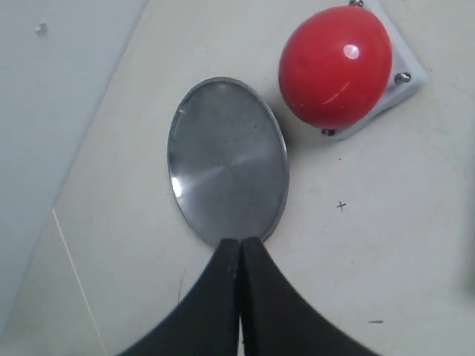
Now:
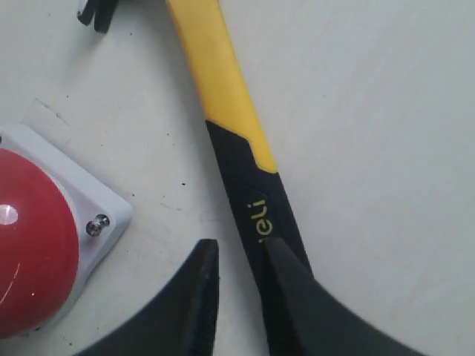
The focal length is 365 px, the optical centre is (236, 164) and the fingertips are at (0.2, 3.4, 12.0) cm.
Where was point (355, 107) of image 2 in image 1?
out of view
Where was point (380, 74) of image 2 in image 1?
out of view
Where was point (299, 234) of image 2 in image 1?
out of view
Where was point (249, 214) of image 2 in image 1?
out of view
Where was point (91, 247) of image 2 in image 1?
[391, 92]
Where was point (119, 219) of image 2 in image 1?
[416, 81]
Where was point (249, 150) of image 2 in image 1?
out of view
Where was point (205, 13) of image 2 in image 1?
out of view
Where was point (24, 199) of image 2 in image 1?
[366, 46]
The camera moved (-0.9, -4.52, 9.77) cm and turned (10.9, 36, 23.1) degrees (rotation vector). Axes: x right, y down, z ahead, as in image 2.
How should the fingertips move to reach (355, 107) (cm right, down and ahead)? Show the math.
Match in image 1: out of view, so can't triangulate
Depth ≈ 19.3 cm
Right of the camera = (x − centre x) × depth ÷ focal length = (355 − 236) × 19.3 ÷ 365 = 6.3 cm
Down from the camera = (y − centre y) × depth ÷ focal length = (107 − 164) × 19.3 ÷ 365 = -3.0 cm
Offset = (right, down, depth) − fingertips = (6.3, -3.0, 19.3) − (0.2, 3.4, 12.0) = (6.1, -6.4, 7.3) cm
Would closing now pinch that exact spot? no
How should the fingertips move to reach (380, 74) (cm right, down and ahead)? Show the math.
Match in image 1: out of view, so can't triangulate
Depth ≈ 19.1 cm
Right of the camera = (x − centre x) × depth ÷ focal length = (380 − 236) × 19.1 ÷ 365 = 7.5 cm
Down from the camera = (y − centre y) × depth ÷ focal length = (74 − 164) × 19.1 ÷ 365 = -4.7 cm
Offset = (right, down, depth) − fingertips = (7.5, -4.7, 19.1) − (0.2, 3.4, 12.0) = (7.3, -8.1, 7.1) cm
Would closing now pinch that exact spot? no
